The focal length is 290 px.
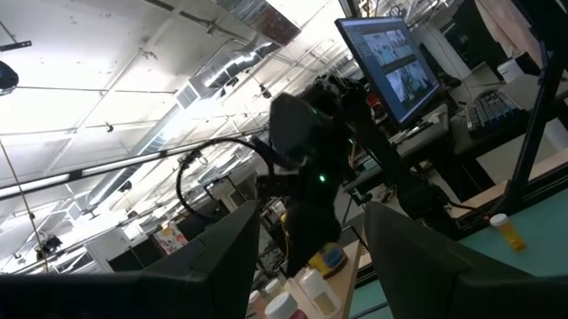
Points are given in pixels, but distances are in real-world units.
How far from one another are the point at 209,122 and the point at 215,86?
3.355 ft

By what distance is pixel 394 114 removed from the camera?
944 mm

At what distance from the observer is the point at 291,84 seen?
198.67 inches

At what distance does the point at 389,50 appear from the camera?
3.735 ft

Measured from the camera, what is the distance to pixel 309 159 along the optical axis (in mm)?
360

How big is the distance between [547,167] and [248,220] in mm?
774

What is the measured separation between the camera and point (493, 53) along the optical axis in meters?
4.654

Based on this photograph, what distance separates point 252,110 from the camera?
4.924 m

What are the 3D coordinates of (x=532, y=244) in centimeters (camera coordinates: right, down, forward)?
(41.9, 14.4, 48.2)

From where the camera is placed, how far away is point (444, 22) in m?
4.779

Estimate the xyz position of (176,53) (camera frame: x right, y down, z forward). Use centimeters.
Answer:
(-122.1, -120.1, 331.7)

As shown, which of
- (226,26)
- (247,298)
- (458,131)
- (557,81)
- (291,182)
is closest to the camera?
(247,298)

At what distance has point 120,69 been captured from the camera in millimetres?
2991

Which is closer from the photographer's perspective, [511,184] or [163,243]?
[511,184]

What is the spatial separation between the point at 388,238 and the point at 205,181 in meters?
4.984

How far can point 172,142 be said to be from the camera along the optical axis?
4347 mm

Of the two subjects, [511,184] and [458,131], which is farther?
[458,131]

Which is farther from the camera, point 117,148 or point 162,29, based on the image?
point 117,148

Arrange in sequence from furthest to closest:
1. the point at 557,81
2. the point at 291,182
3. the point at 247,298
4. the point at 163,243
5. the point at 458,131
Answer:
the point at 163,243 > the point at 458,131 > the point at 557,81 > the point at 291,182 > the point at 247,298

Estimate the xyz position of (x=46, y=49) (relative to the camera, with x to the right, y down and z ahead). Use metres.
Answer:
(-1.864, -0.867, 2.293)

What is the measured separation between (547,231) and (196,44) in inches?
141.55

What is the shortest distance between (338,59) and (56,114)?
155.71 inches

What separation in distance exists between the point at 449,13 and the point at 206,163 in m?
4.717
